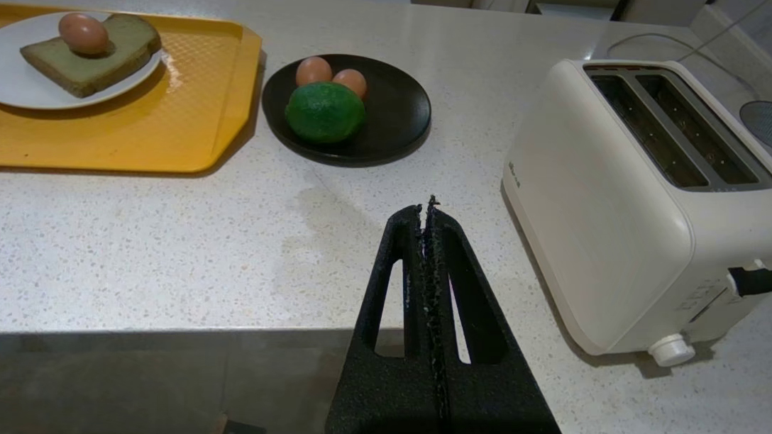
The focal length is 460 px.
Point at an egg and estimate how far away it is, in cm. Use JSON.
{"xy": [83, 32], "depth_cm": 51.0}
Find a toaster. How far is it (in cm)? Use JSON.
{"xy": [676, 230], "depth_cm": 28.3}
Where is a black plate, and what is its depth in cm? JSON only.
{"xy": [392, 132], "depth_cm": 53.4}
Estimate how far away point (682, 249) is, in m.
0.280
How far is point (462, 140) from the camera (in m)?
0.553
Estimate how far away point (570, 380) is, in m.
0.383
